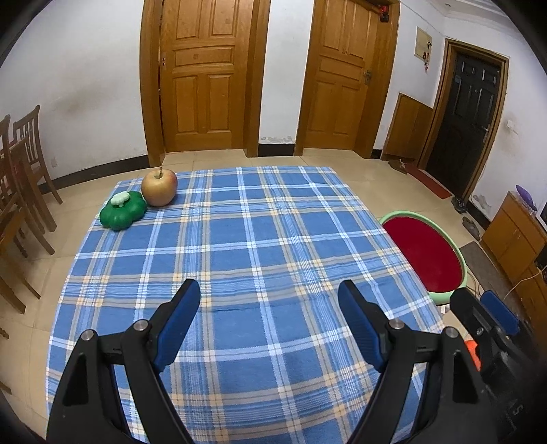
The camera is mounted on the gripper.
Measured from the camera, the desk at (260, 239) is 0.309 m away.
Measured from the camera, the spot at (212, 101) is 1.605 m away.
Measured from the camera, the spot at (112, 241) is 0.272 m away.
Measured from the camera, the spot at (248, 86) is 1.511 m away.
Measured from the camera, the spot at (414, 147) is 2.207 m away.
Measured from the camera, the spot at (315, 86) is 1.695 m away.
